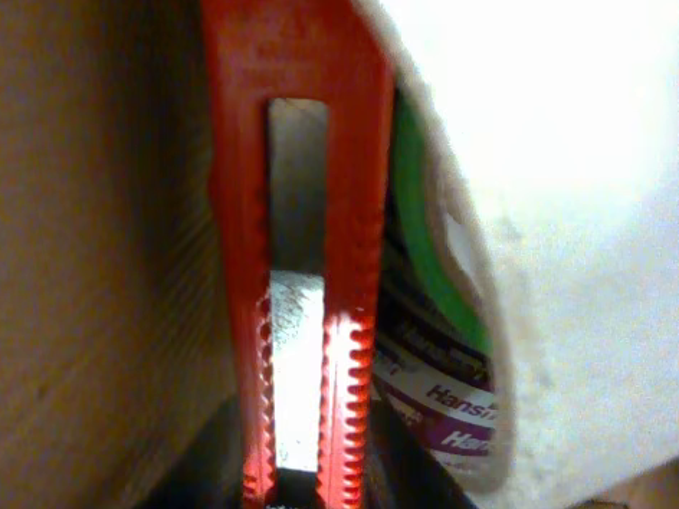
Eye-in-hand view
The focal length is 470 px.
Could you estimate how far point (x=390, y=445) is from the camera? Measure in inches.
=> 2.9 inches.
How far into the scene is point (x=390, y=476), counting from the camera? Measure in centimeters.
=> 6.7 centimeters, roughly.
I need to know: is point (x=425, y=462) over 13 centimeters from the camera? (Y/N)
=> N.
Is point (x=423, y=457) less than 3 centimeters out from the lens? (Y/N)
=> N.
